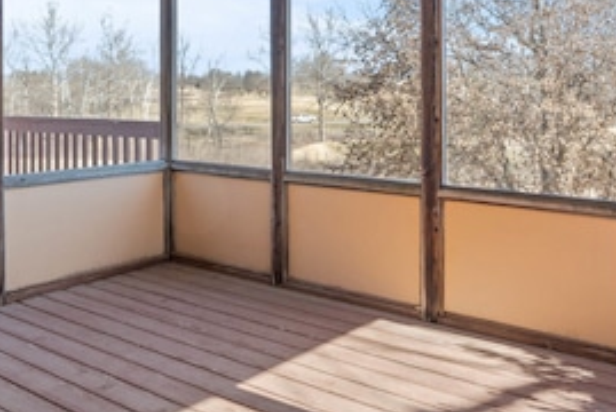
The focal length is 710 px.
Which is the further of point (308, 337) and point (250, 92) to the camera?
point (250, 92)

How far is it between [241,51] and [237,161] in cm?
78

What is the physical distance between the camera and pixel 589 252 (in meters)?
3.53

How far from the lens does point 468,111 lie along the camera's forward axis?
12.8 ft

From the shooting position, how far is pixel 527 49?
3.66 meters

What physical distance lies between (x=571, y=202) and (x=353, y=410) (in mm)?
1500

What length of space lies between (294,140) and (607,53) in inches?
80.7

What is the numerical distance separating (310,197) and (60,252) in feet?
5.50

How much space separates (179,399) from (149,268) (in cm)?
223

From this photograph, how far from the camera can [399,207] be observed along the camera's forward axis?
4218 millimetres

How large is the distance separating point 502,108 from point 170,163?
103 inches

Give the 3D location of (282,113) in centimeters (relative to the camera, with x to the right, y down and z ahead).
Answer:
(-17, -63, 471)

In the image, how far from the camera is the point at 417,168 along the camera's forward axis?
13.6 feet

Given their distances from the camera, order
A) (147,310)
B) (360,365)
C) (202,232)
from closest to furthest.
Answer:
(360,365) < (147,310) < (202,232)

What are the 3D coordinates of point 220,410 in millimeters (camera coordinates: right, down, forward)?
(-351, 805, 3034)

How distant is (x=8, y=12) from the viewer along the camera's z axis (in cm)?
428

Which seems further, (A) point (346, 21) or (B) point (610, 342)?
(A) point (346, 21)

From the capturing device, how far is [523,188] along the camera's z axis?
12.3ft

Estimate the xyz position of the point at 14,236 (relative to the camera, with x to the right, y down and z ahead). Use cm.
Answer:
(-182, 17, 450)

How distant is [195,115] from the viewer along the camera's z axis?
17.2 feet

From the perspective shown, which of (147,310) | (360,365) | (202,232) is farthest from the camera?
(202,232)

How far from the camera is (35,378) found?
335cm

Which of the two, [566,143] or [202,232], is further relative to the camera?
[202,232]
